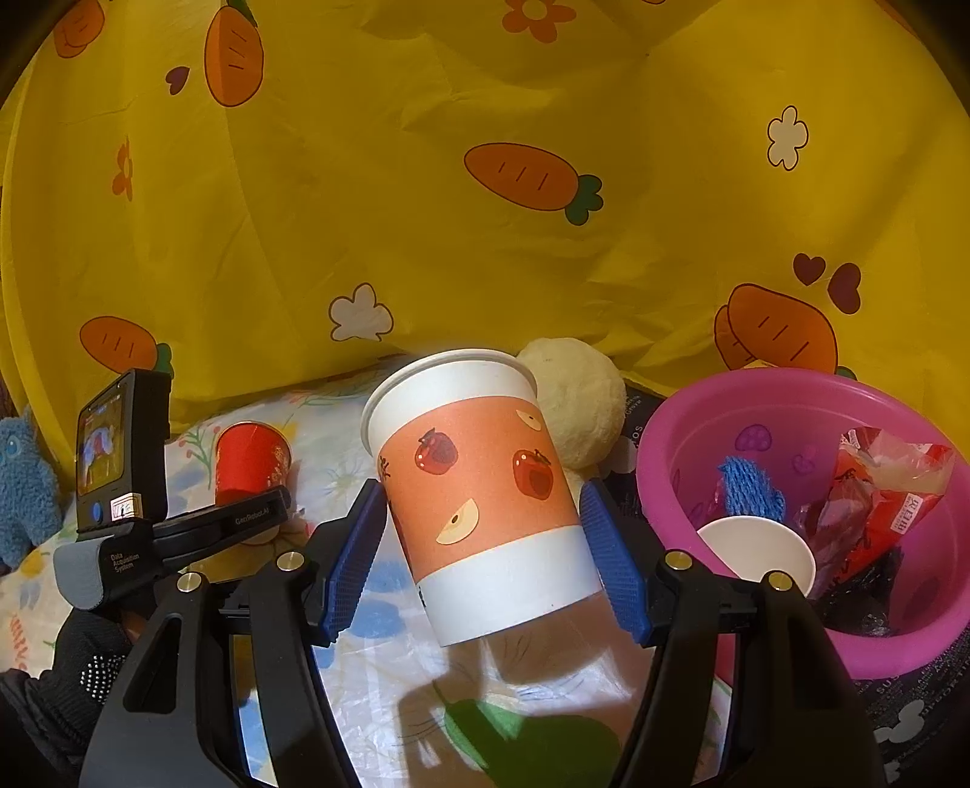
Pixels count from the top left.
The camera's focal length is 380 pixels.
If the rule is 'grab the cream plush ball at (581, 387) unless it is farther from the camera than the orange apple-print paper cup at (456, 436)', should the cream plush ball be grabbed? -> no
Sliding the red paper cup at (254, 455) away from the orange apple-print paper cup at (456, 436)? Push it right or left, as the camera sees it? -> left
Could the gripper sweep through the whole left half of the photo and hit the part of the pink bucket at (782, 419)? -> no
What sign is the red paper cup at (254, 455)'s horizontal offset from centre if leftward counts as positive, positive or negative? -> positive
